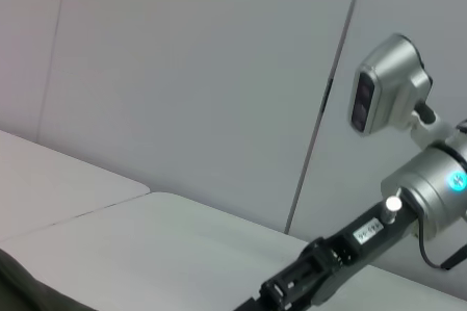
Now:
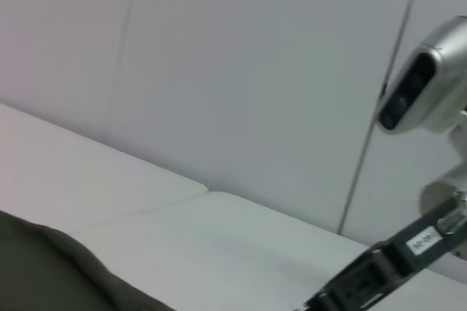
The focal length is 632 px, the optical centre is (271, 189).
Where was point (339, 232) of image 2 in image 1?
[286, 231]
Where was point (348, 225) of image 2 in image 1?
[294, 224]
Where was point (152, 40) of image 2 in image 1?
[87, 32]
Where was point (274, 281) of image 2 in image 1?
[217, 285]
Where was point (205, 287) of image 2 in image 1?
[143, 295]
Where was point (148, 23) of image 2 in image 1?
[83, 14]
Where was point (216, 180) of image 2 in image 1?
[158, 179]
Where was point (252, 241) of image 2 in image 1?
[195, 244]
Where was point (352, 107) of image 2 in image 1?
[297, 103]
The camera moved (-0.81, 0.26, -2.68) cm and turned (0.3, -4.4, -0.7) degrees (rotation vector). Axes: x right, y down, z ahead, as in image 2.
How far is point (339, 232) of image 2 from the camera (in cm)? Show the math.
Match in image 1: (286, 231)
Lens distortion: small
Without the rotation = (286, 231) rotated by (-0.3, 4.4, 0.7) degrees = (334, 235)
Parallax in x = 334 - 339 = -5 px, too small to triangulate
Depth by eye ≈ 83.3 cm
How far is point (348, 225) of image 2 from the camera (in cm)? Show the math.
Match in image 1: (294, 224)
Lens distortion: small
Without the rotation = (294, 224) rotated by (-0.3, 4.4, 0.7) degrees = (342, 228)
Parallax in x = 342 - 348 = -6 px, too small to triangulate
Depth by eye ≈ 82.8 cm
